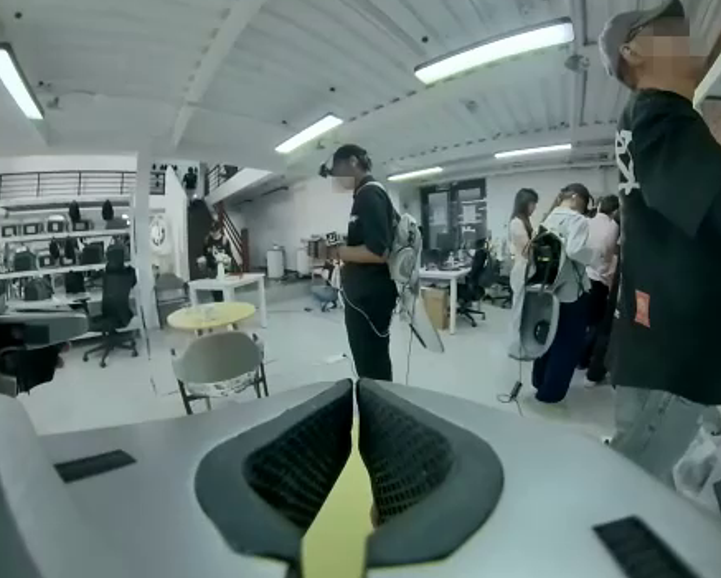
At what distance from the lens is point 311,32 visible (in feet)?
4.493

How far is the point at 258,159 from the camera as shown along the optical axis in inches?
157.65

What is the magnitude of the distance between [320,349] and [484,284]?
2.212m

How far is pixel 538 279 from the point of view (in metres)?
1.490

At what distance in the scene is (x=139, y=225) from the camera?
2.922 meters

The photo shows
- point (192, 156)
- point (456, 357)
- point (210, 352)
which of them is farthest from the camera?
point (192, 156)

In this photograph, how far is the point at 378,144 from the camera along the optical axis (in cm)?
390.6

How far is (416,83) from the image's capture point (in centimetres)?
213.1

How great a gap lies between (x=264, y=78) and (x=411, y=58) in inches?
58.31

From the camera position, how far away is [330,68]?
186.9cm

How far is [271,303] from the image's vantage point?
15.360 feet

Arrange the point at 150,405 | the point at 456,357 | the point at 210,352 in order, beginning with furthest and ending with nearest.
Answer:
the point at 456,357 → the point at 150,405 → the point at 210,352

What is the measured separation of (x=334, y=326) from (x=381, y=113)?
2934 mm

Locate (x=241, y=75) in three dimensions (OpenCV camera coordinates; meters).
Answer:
(-1.187, -2.082, 1.799)

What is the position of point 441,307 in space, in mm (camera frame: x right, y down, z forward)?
(1018, 250, 3083)

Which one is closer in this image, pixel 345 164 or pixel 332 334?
pixel 345 164

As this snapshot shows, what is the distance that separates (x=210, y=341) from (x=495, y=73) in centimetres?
321.5

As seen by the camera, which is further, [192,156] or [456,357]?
[192,156]

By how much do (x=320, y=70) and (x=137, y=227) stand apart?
3372mm

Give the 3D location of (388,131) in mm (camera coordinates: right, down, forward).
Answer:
(442, -2421, 3385)

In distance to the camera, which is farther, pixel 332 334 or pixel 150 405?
pixel 332 334

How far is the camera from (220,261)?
103.97 inches

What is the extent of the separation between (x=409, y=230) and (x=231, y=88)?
2564mm
